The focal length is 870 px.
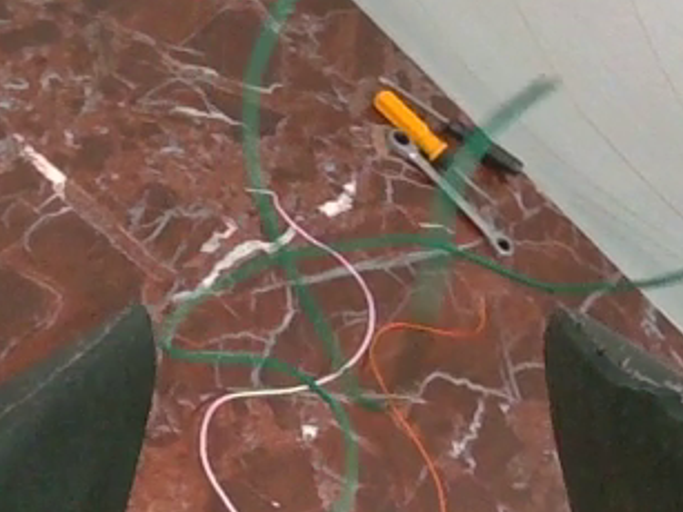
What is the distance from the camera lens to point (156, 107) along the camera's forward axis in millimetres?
612

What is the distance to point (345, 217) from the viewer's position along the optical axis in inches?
25.08

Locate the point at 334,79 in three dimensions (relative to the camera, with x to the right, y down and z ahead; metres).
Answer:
(-0.006, -0.148, 0.720)

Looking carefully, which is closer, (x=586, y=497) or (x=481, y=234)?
(x=586, y=497)

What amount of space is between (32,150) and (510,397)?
36.0 cm

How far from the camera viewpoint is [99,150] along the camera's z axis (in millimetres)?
567

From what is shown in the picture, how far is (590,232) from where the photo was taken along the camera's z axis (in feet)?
2.535

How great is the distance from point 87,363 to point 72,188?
44.7 cm

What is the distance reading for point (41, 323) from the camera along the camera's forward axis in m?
0.483

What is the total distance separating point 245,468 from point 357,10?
18.07 inches

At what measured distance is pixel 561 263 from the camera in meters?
0.722

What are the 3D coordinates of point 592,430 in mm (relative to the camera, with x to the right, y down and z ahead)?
(37, 25, 127)

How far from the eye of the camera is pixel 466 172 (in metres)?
0.724

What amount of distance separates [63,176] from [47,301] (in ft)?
0.298

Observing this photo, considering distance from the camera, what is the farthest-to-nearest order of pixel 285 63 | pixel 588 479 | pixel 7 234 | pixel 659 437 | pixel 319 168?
pixel 285 63 → pixel 319 168 → pixel 7 234 → pixel 588 479 → pixel 659 437

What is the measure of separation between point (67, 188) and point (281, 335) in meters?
0.161

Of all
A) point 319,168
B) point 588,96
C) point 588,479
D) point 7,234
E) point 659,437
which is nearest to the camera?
point 659,437

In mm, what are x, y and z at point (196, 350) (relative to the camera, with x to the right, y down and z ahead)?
(-86, 56, 520)

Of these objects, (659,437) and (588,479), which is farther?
(588,479)

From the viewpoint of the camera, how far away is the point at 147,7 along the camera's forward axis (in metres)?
0.664

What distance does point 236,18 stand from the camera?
0.705 meters

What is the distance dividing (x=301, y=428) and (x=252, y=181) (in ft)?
0.604

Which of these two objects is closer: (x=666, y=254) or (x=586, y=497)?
(x=586, y=497)
